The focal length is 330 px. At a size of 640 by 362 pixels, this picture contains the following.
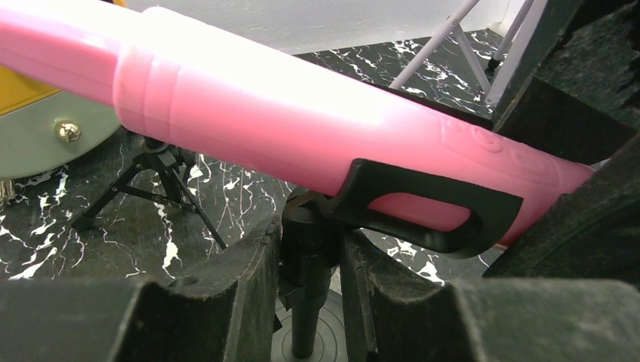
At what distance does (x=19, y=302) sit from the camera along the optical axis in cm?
3.2

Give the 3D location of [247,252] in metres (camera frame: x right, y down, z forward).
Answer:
(-0.020, 0.021, 0.099)

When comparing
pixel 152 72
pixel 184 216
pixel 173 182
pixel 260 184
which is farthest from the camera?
pixel 260 184

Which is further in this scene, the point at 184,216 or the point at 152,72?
the point at 184,216

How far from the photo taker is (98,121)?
368 mm

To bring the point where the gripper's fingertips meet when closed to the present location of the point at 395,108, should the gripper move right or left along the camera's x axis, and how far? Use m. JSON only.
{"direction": "right", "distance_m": 0.023}

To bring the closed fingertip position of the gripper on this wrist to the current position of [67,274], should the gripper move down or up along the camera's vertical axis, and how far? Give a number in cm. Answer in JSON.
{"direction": "down", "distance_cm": 6.4}

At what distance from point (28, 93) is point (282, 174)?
34.5cm

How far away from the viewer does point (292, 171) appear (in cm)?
8.3

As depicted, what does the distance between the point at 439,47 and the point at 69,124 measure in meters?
0.634

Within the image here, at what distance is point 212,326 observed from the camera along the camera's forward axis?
0.160ft

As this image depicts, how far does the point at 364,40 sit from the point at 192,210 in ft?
1.619

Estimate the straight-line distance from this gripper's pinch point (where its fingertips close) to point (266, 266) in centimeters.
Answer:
5.5

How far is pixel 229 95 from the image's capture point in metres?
0.075

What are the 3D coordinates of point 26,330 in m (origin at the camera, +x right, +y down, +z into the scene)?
(-0.027, 0.014, 0.030)

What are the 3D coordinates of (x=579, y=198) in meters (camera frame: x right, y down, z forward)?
(0.062, 0.003, 0.075)

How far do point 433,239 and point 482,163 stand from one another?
25mm

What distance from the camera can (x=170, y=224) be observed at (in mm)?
334

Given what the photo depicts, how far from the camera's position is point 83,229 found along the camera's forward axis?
0.324 meters

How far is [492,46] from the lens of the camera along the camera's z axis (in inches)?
26.42

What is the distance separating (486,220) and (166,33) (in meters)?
0.089

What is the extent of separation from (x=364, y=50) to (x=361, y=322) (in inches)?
25.13

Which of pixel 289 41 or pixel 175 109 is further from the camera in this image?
pixel 289 41

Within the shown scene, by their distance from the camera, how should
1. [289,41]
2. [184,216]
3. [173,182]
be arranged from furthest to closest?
[289,41], [184,216], [173,182]

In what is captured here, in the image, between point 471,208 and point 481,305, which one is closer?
point 481,305

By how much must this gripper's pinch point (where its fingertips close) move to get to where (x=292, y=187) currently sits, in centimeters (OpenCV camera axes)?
(-2.2, -1.4, 22.7)

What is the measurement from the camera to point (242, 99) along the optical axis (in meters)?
0.075
